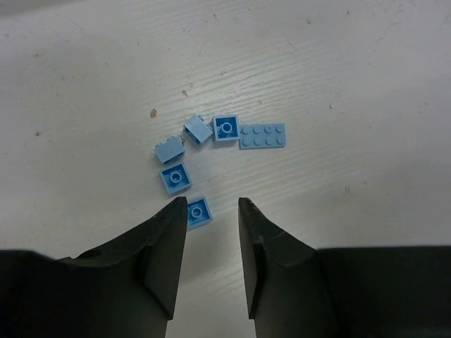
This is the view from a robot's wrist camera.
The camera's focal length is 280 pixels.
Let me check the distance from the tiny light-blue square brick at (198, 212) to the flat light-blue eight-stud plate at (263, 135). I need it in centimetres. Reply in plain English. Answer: The tiny light-blue square brick at (198, 212) and the flat light-blue eight-stud plate at (263, 135) sit about 6.7 centimetres from each other.
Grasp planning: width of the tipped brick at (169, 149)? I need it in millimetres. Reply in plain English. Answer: The width of the tipped brick at (169, 149) is 12 millimetres.
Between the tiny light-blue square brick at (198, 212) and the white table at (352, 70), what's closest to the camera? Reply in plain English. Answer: Of the two, the tiny light-blue square brick at (198, 212) and the white table at (352, 70), the one nearest the camera is the tiny light-blue square brick.
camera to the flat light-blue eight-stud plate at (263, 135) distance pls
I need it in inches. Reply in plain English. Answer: The distance between the lens and the flat light-blue eight-stud plate at (263, 135) is 7.4 inches.
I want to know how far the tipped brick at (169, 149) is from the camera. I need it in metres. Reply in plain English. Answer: The tipped brick at (169, 149) is at a depth of 0.164 metres.
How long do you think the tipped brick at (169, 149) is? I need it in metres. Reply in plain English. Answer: Along its longest axis, the tipped brick at (169, 149) measures 0.017 metres.
